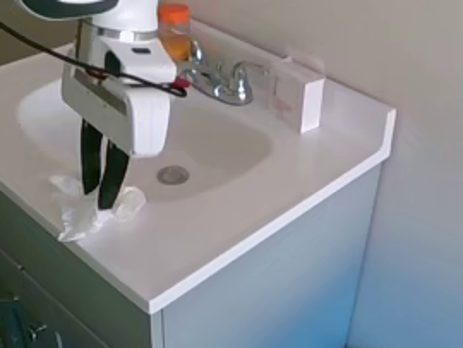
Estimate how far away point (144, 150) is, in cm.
72.4
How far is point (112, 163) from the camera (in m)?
0.776
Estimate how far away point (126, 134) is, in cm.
72.8
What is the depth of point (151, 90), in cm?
71.5
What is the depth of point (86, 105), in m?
0.799
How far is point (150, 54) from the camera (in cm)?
72.5
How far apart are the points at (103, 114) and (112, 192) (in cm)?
9.7
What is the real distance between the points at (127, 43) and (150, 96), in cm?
6.5
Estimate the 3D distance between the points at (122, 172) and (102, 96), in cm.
9.1
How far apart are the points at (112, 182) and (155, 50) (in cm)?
16.5
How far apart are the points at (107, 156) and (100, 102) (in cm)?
6.4
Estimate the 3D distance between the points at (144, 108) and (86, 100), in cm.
12.3
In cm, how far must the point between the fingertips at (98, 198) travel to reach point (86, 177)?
3.1
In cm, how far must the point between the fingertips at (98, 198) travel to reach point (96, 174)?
3.3
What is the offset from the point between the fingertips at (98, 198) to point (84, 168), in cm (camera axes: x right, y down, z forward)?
-1.7, -3.6, 0.0
